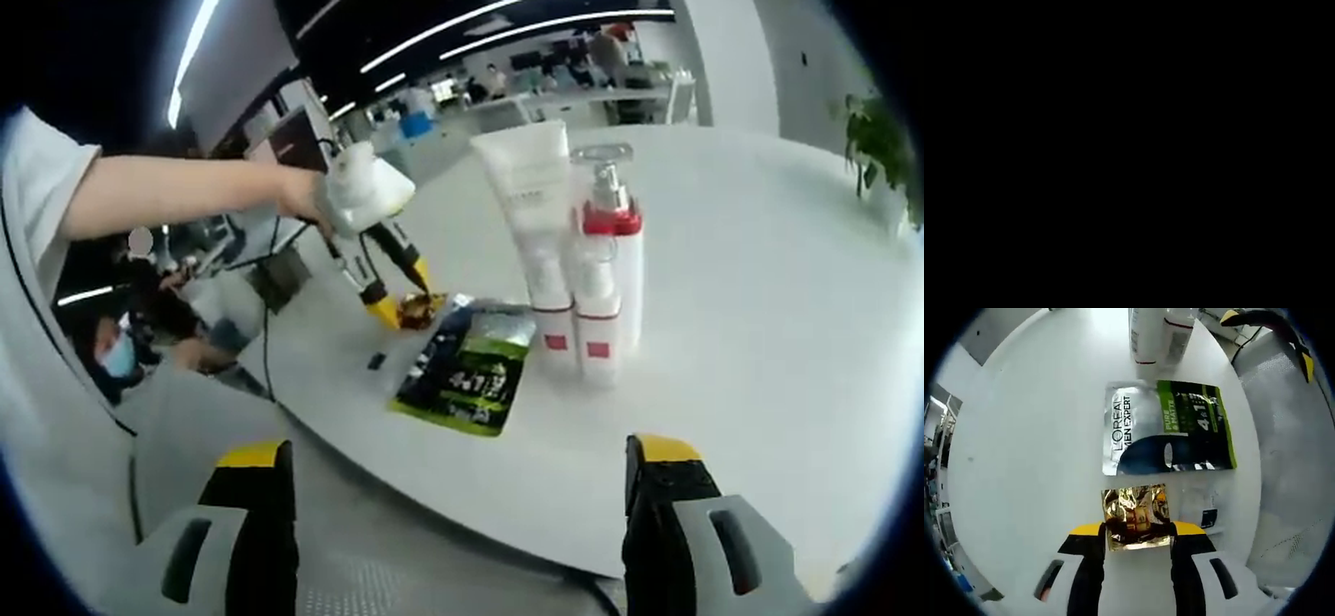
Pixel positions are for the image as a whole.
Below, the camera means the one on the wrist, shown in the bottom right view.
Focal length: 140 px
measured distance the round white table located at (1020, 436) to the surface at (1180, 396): 22.8 centimetres
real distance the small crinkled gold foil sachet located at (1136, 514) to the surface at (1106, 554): 6.6 centimetres
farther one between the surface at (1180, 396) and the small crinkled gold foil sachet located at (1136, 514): the surface at (1180, 396)
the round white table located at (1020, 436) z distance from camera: 14.8 centimetres
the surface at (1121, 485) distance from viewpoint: 13.7 centimetres
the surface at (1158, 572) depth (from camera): 12.1 centimetres
